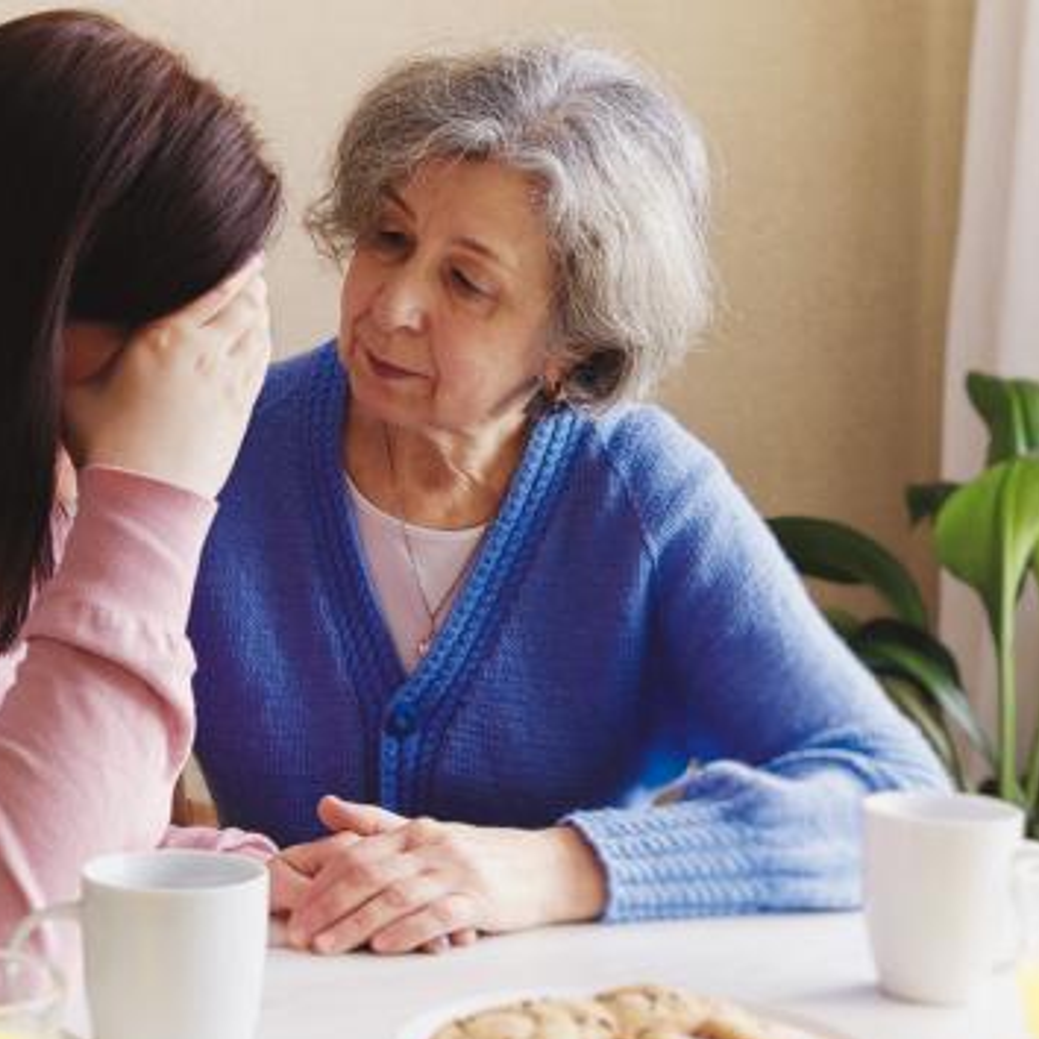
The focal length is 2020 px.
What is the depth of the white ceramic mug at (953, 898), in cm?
105.2
